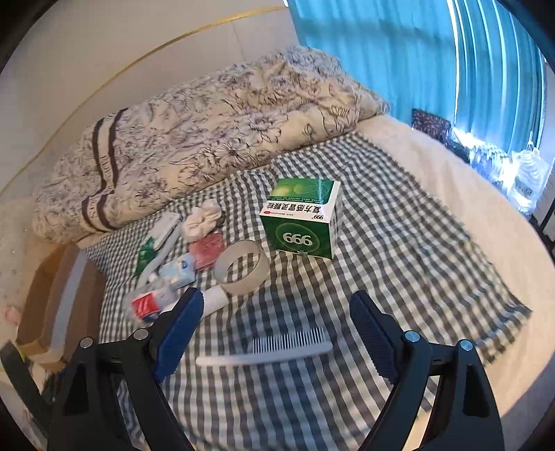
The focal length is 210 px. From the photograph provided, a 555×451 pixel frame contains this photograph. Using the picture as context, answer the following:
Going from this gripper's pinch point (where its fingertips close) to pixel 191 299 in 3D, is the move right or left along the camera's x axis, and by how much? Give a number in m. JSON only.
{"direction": "left", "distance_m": 0.043}

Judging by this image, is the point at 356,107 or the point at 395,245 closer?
the point at 395,245

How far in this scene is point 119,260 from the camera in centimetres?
44.6

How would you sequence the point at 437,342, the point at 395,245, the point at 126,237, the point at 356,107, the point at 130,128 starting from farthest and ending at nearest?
the point at 130,128
the point at 126,237
the point at 356,107
the point at 395,245
the point at 437,342

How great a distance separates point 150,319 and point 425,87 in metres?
2.130

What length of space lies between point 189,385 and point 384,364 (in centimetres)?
26.3

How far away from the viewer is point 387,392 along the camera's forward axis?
0.150 meters

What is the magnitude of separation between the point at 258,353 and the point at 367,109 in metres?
0.616

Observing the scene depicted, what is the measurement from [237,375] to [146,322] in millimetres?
173

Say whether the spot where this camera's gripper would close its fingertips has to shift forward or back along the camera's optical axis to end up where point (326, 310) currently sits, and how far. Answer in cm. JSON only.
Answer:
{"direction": "forward", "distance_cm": 11.4}

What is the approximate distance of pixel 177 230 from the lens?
439 millimetres

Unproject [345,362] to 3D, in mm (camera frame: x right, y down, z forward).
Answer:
(74, 139, 193)

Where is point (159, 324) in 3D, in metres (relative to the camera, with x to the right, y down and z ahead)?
(-0.049, 0.038, 0.074)

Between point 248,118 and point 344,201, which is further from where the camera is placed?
point 248,118

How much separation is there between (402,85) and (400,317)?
175.5cm

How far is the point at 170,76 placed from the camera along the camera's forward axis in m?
0.855

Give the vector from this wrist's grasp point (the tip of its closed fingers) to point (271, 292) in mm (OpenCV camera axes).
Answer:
(-9, 43, 153)

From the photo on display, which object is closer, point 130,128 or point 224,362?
point 224,362

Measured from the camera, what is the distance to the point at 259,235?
1.167 feet

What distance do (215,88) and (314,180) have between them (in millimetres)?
612

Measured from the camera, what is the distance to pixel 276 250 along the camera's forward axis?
1.051ft

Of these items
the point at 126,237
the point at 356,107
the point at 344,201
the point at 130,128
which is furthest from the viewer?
the point at 130,128

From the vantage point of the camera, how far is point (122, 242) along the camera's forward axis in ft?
1.621

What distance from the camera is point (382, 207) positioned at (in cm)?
31.3

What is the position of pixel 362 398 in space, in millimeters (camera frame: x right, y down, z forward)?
(87, 169, 157)

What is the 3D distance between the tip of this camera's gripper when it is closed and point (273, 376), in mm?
148

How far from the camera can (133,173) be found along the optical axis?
59.5 cm
